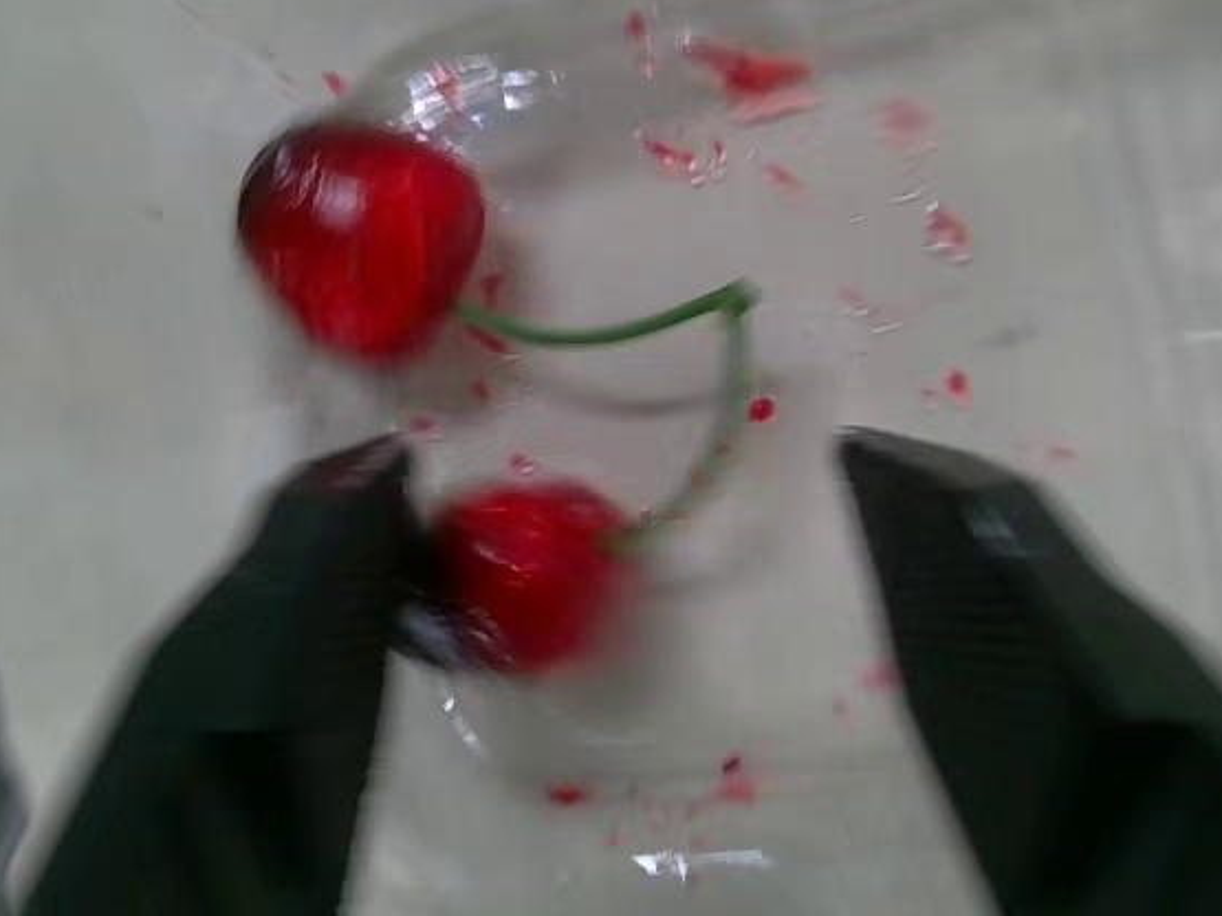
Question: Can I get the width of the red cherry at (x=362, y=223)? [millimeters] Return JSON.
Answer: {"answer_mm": 29}

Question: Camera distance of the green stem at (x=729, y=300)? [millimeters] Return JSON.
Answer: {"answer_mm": 111}

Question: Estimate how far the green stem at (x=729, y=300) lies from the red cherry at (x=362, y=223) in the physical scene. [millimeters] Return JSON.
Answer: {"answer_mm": 47}

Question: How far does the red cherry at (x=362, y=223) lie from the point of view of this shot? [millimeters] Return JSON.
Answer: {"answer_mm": 103}

